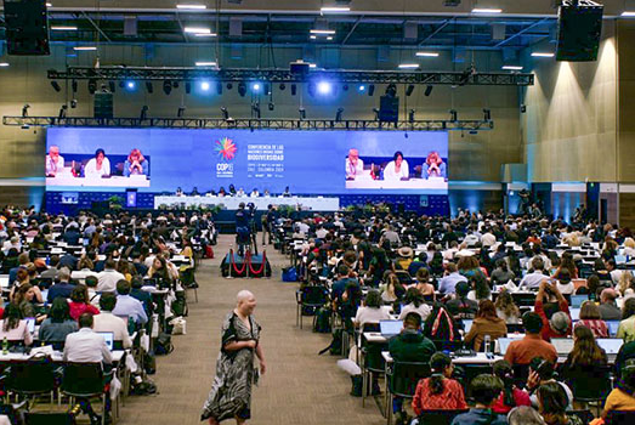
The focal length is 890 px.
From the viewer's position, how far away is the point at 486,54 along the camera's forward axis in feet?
132

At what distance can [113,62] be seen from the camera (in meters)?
37.8

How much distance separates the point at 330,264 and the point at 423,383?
33.0 ft

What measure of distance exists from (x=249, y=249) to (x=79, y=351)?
677 inches

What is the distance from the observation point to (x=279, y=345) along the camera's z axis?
1352 cm

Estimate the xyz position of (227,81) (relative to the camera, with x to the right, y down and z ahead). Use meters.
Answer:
(-3.50, -5.08, 34.44)

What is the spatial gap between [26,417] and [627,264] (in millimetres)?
12308

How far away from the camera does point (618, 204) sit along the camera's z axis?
27.7 meters

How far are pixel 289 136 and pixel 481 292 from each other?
86.6ft

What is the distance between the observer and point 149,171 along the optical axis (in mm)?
36416

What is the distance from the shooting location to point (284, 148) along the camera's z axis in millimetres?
37351

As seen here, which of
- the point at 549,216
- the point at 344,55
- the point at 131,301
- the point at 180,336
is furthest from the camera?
the point at 344,55

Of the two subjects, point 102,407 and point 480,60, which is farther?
point 480,60

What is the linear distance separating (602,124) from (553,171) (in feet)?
18.5

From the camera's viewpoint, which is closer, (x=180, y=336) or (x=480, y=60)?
(x=180, y=336)

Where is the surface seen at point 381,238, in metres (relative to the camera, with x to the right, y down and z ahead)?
(1.48, 0.59, 20.89)

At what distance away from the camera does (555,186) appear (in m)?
34.1

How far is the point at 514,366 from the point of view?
796cm

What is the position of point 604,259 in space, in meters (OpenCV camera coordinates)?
(5.09, 0.81, 16.30)

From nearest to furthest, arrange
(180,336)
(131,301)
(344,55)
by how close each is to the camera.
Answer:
(131,301), (180,336), (344,55)

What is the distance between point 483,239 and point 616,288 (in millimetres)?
7869

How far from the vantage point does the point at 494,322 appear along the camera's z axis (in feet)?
29.5

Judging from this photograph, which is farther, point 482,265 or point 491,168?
point 491,168
